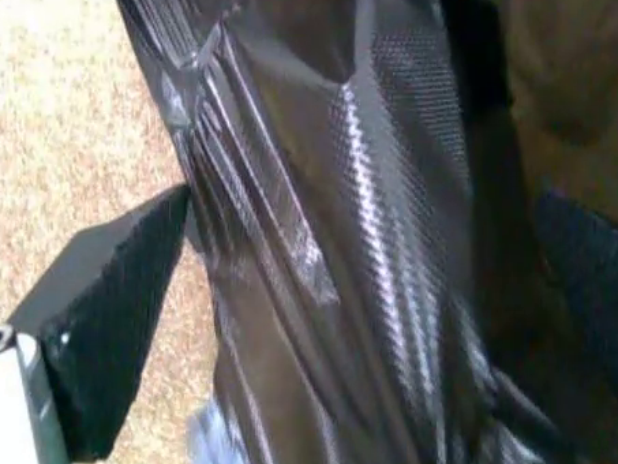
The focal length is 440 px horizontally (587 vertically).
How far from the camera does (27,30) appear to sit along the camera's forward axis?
326 mm

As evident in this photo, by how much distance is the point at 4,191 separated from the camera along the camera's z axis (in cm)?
30.3

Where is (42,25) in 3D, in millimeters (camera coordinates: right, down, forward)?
(-197, -115, 330)

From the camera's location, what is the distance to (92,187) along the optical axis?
324mm

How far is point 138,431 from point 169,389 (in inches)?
1.09

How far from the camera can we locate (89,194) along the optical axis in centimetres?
32.2

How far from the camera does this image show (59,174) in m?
0.318

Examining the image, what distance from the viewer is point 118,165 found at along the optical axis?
333 millimetres

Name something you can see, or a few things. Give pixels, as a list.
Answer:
- bag [356, 145]

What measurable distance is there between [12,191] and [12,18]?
0.325 feet

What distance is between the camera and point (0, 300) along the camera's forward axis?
0.960ft

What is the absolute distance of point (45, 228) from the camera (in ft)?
1.013

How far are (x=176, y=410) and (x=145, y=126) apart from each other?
160 millimetres

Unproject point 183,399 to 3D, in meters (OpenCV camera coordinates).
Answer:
(-0.087, 0.088, 0.321)

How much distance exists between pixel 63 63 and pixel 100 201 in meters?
0.084
